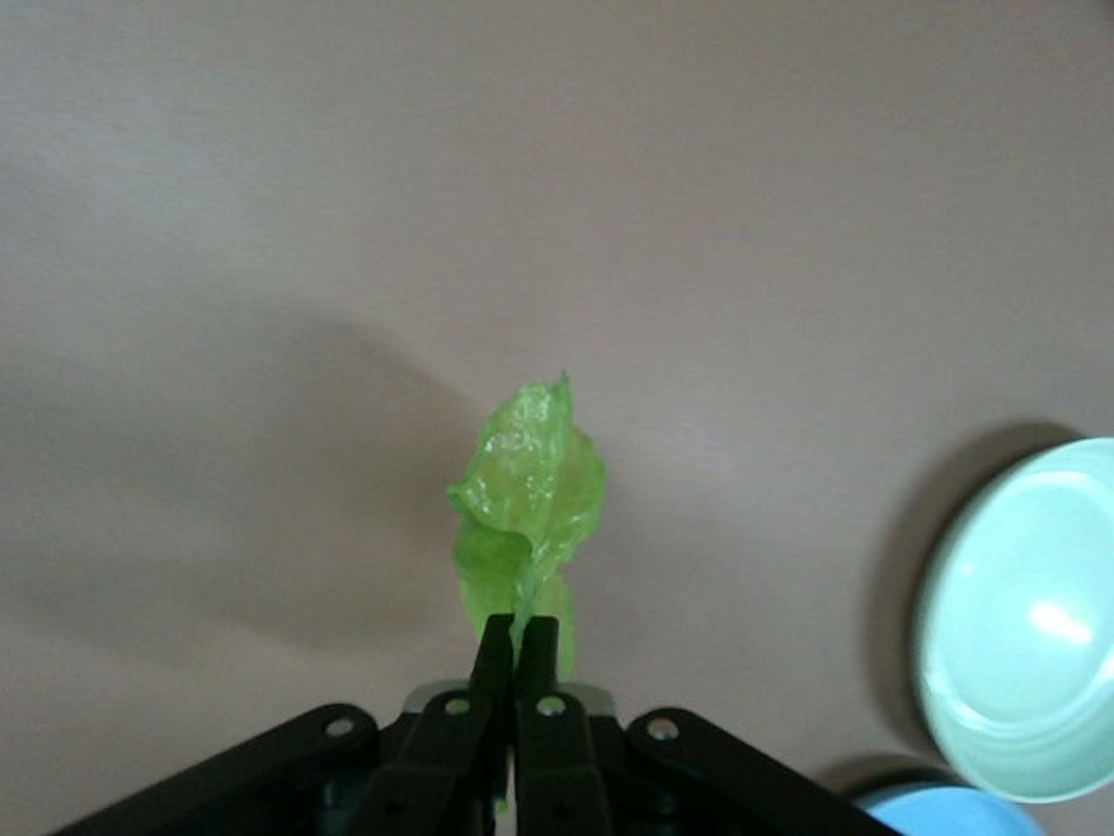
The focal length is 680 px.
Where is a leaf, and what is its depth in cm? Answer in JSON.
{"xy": [531, 497], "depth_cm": 16.2}
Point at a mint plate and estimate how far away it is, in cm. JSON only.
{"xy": [1026, 647], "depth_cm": 36.7}
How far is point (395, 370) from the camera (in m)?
0.267
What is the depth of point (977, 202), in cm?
33.4
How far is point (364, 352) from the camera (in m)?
0.263
